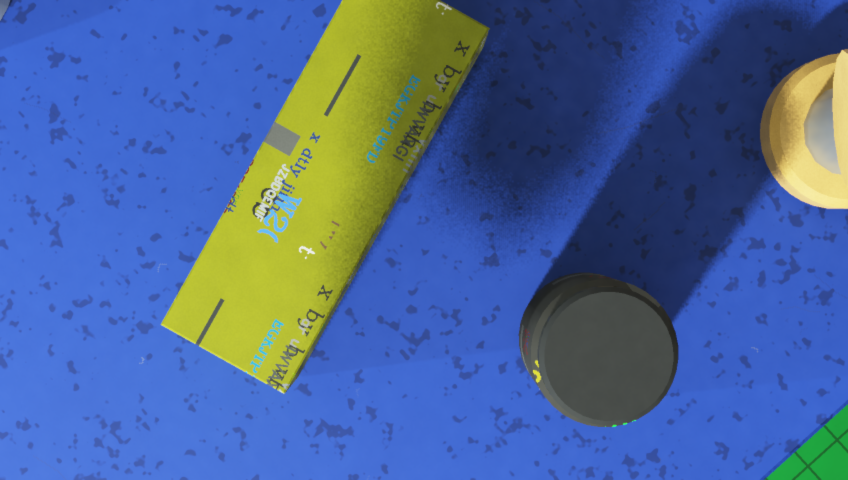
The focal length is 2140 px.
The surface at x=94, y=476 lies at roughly 99.1 cm from the camera.
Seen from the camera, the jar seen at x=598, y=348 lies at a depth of 85.2 cm.
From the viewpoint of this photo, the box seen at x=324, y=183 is 89.2 cm away.
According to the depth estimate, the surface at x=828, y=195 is 95.4 cm from the camera.
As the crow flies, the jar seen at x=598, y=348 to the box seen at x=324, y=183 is 13.6 cm.
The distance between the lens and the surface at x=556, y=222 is 98.9 cm.
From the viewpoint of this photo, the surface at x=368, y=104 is 89.2 cm away.
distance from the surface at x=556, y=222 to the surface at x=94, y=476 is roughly 24.4 cm
